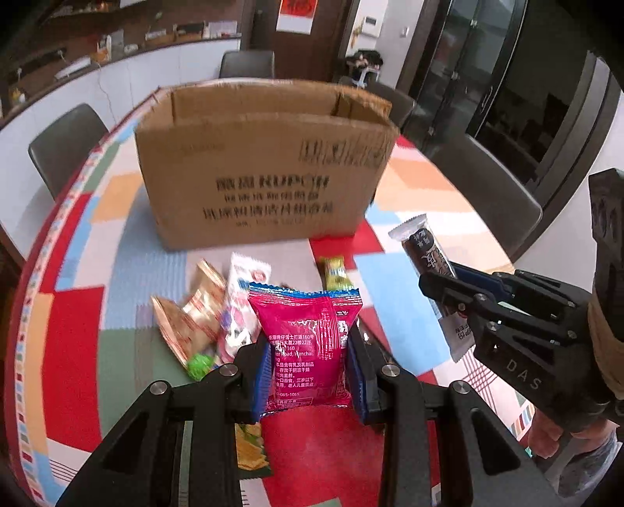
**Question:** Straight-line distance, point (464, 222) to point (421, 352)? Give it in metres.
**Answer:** 0.301

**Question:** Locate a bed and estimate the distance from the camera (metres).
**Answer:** no bed in view

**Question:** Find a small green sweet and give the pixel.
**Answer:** (199, 363)

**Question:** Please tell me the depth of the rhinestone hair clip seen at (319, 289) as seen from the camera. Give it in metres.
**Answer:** can't see any rhinestone hair clip

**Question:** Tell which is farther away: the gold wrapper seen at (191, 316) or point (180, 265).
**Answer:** point (180, 265)

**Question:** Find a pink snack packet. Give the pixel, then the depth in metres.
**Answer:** (308, 343), 0.099 m

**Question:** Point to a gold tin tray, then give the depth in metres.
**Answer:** not in view

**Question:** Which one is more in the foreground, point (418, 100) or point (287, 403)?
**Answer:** point (287, 403)

